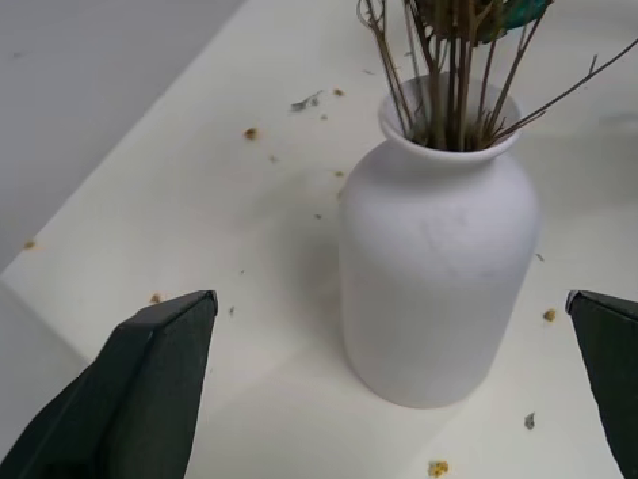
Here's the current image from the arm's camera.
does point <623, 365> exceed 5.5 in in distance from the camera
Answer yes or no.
no
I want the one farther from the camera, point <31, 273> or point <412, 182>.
point <31, 273>
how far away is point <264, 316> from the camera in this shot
11.1 in
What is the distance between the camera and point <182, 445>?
3.2 in
